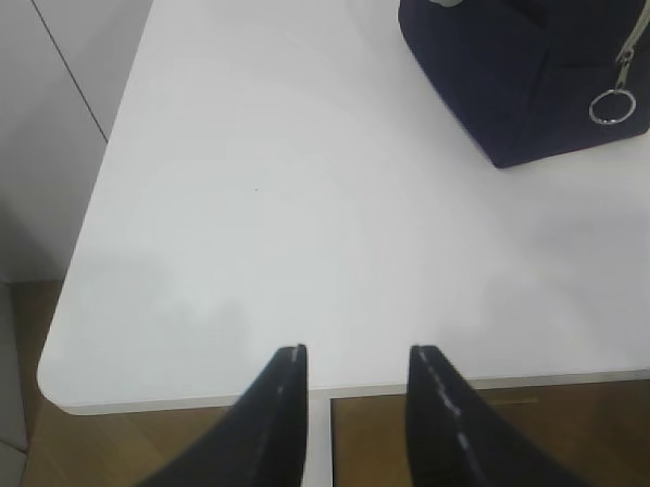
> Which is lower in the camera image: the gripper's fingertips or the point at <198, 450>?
the point at <198, 450>
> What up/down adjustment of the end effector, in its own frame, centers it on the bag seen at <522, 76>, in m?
up 0.051
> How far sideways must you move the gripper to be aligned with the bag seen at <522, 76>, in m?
right 0.113
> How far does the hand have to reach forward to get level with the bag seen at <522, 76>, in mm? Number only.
280
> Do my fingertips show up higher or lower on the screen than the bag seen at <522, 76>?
lower
